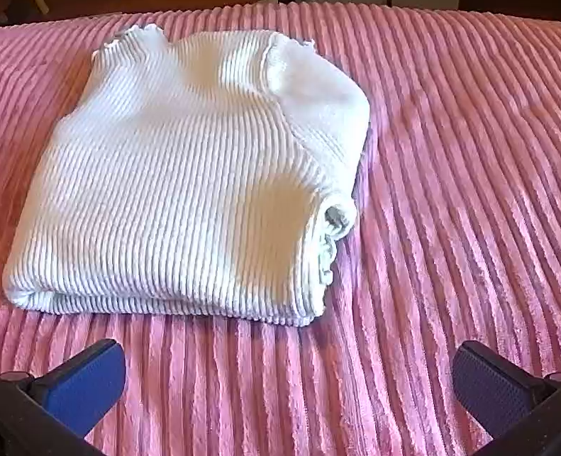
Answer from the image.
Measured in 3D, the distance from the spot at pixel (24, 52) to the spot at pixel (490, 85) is 50.6 centimeters.
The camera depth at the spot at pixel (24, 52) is 54.7 centimeters.
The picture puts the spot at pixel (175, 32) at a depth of 52.6 centimeters.
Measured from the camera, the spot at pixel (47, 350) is 28.3 centimeters away.
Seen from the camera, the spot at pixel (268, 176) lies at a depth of 29.1 centimeters.
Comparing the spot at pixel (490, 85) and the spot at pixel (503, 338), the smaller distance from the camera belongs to the spot at pixel (503, 338).
